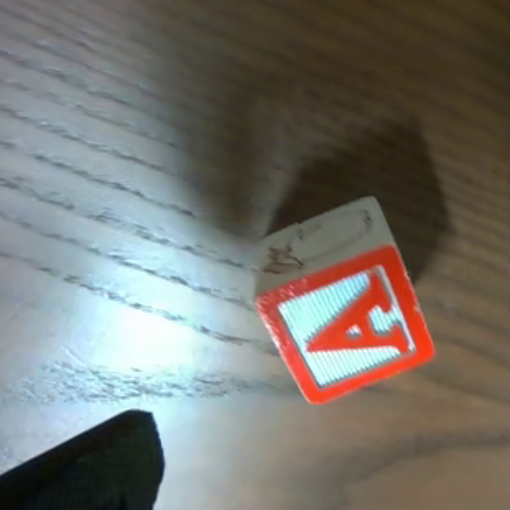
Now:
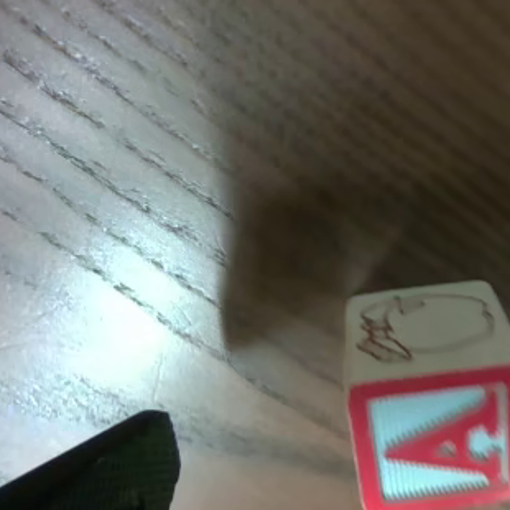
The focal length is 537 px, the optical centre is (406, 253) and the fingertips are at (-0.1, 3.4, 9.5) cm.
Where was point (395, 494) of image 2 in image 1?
[327, 380]
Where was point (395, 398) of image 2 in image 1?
[297, 300]
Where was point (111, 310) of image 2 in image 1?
[67, 299]
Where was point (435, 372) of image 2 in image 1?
[320, 271]
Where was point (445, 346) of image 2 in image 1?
[330, 250]
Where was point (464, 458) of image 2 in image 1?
[371, 336]
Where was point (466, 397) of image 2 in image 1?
[356, 285]
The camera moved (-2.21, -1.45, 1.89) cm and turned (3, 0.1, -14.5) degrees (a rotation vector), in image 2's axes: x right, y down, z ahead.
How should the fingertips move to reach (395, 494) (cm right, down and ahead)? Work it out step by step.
Match in image 1: (327, 380)
Lens distortion: small
Corrected for the turn = (327, 380) rotated by (-3, -0.1, 14.5) degrees = (292, 385)
Parallax in y = 385 - 494 = -109 px
Pixels from centre = 385 - 253 = 132 px
Depth = (focal length * move down - pixels from centre * move ahead) / parallax = (537 * (-1.45) - 132 * 1.89) / (-109) = (-778.65 - 249.48) / (-109) = -1028.13 / (-109) = 9.4 cm
Right of the camera = (x - centre x) * depth / focal length = (395 - 406) * 9.4 / 537 = -0.2 cm
Down from the camera = (y - centre y) * depth / focal length = (494 - 253) * 9.4 / 537 = 4.2 cm
Offset = (right, down, depth) - fingertips = (-0.2, 4.2, 9.4) - (-0.1, 3.4, 9.5) = (-0.1, 0.8, -0.1) cm
Between the fingers? yes
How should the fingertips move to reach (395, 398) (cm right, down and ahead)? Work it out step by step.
Match in image 1: (297, 300)
Lens distortion: small
Corrected for the turn = (297, 300) rotated by (-3, -0.1, 14.5) degrees = (284, 299)
Parallax in x = 284 - 395 = -111 px
Pixels from centre = 284 - 406 = -122 px
Depth = (focal length * move right - pixels from centre * move ahead) / parallax = (537 * (-2.21) - (-122) * 1.89) / (-111) = (-1186.77 - (-230.58)) / (-111) = -956.19 / (-111) = 8.6 cm
Right of the camera = (x - centre x) * depth / focal length = (395 - 406) * 8.6 / 537 = -0.2 cm
Down from the camera = (y - centre y) * depth / focal length = (398 - 253) * 8.6 / 537 = 2.3 cm
Offset = (right, down, depth) - fingertips = (-0.2, 2.3, 8.6) - (-0.1, 3.4, 9.5) = (-0.1, -1.1, -0.9) cm
Between the fingers? maybe
